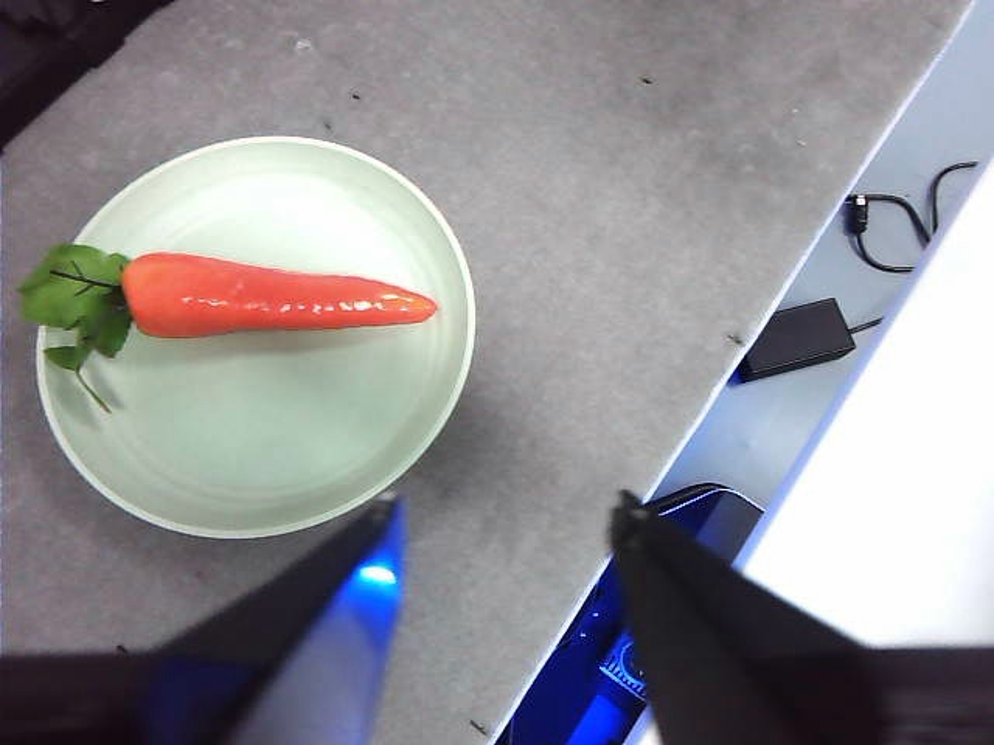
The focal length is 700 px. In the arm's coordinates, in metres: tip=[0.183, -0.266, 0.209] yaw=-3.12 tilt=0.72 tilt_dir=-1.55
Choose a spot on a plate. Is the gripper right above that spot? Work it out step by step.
Plate: pixel (253, 433)
Going straight down, the gripper lands at: (508, 588)
Gap right in the image: about -0.122 m
Gap up in the image: about 0.072 m
Image right, in the arm's axes = (cos(yaw), sin(yaw)) = (cos(-3.12), sin(-3.12)) = (-1.000, -0.022)
Image up, in the arm's axes = (-sin(yaw), cos(yaw)) = (0.022, -1.000)
Move = gap right * image right + gap up * image up = -0.122 * (-1.000, -0.022) + 0.072 * (0.022, -1.000) = (0.124, -0.069) m
Goal = tip + move = (0.183, -0.266) + (0.124, -0.069) = (0.307, -0.335) m
Distance to move = sqrt(0.124^2 + (-0.069)^2) = 0.142 m
Lined up (within 0.02 m)? 0.142 >= 0.02, so no
